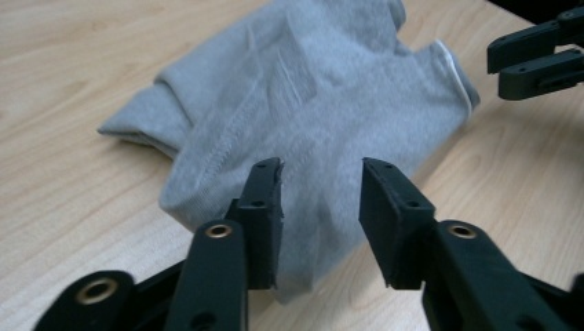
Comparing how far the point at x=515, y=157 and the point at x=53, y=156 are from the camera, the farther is the point at x=515, y=157.
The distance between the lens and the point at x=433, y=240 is 7.1 cm.
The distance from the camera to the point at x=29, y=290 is 13.4 cm.
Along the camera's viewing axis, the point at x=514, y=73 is 18.2 cm out.
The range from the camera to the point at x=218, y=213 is 11.1 cm.
